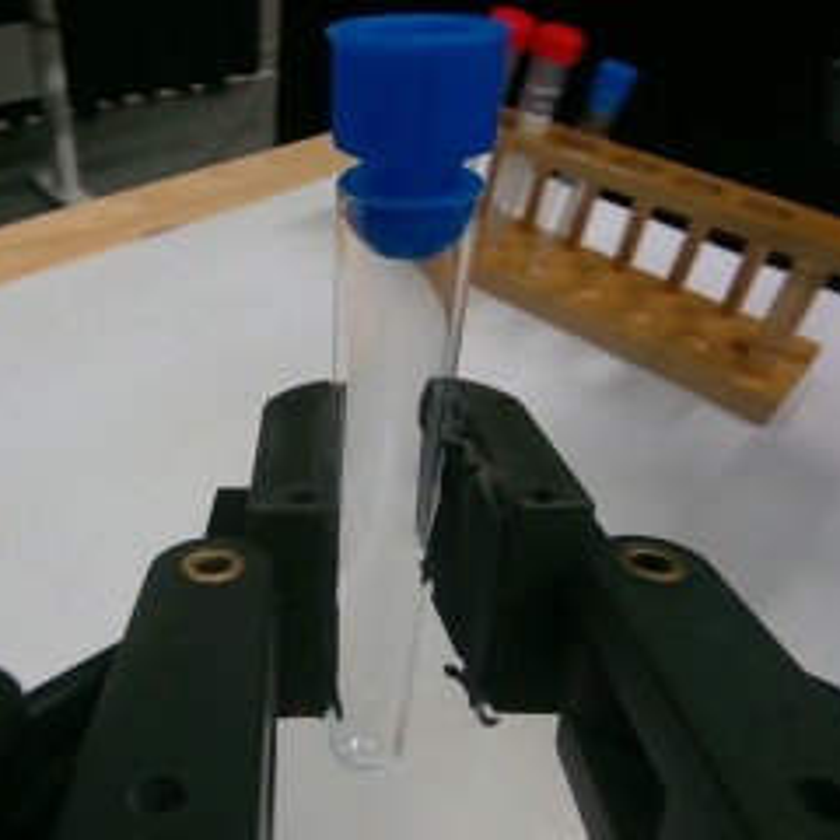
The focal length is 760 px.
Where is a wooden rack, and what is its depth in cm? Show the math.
Pixel: (729, 355)
Edge pixels: (633, 358), (696, 172)
Apparent size = √((696 - 633)² + (358 - 172)²) = 196 px
Real size ≈ 8.9 cm
Depth = focal length × real size / apparent size = 760 × 8.9 / 196 = 34.5 cm
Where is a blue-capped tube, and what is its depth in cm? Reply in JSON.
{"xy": [421, 61], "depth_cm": 5.5}
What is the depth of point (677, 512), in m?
0.301
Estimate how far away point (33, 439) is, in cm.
30.6
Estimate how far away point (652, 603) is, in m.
0.065
